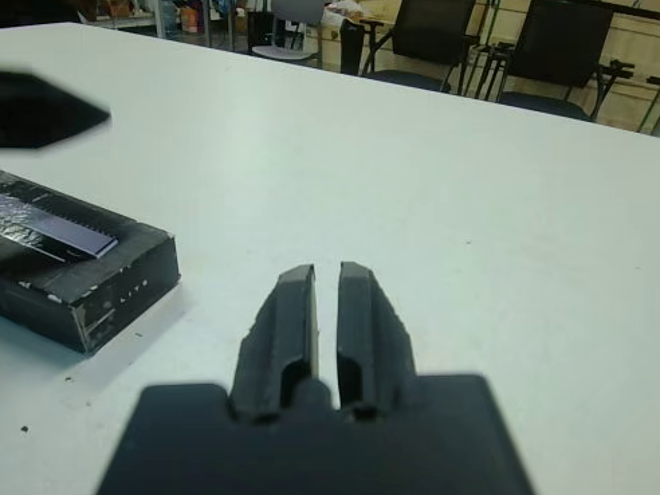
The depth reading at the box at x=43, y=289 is 0.138 m.
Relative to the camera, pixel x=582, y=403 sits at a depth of 0.150 m.
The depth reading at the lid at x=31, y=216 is 0.170 m.
